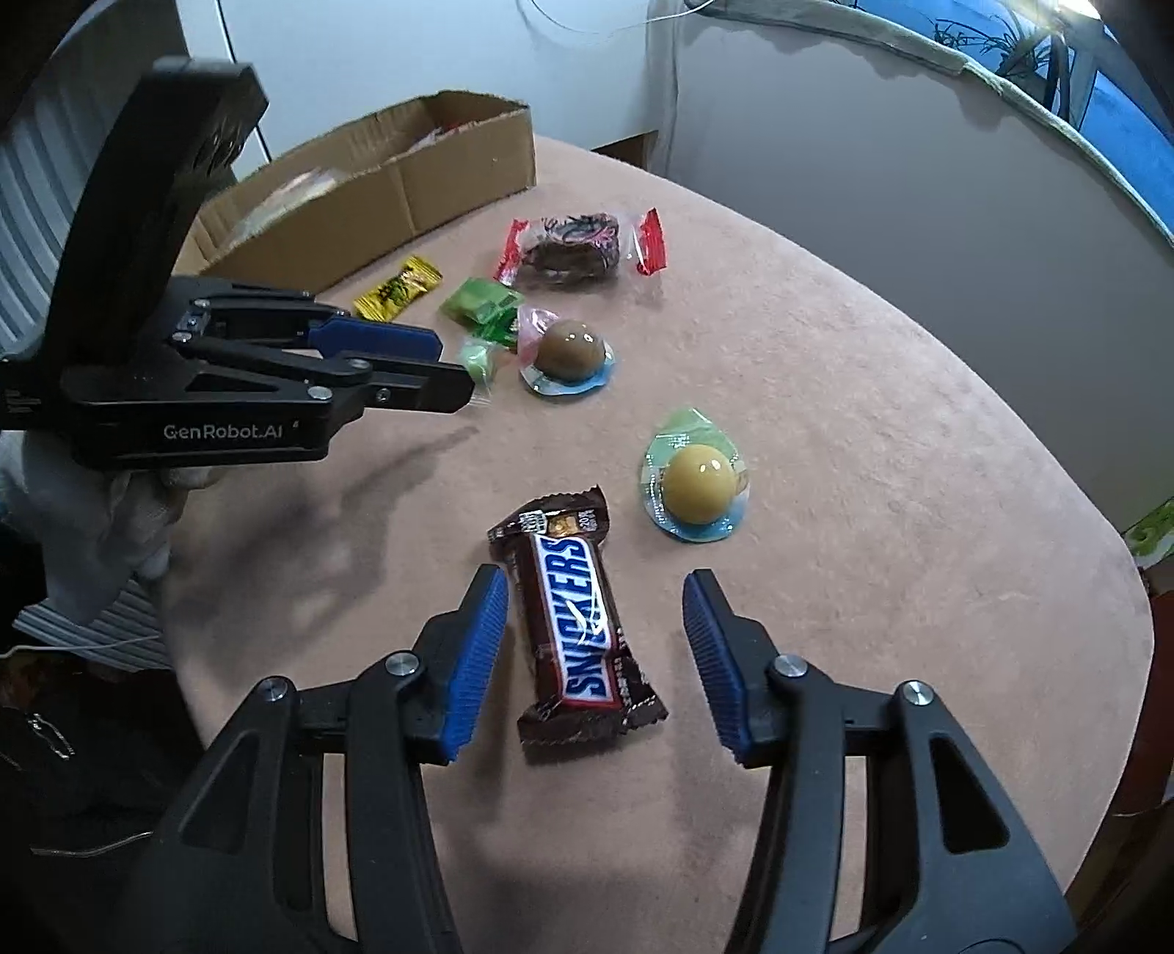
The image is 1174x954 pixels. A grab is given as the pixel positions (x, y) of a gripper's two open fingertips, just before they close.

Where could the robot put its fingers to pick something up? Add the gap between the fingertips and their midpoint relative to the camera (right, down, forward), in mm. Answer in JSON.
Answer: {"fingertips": [[550, 214], [567, 299]], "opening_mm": 87, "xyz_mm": [-18, -117, 228]}

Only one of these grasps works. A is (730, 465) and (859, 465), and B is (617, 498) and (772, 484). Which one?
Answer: B

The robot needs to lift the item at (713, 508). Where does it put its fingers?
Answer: [[638, 463], [756, 517]]

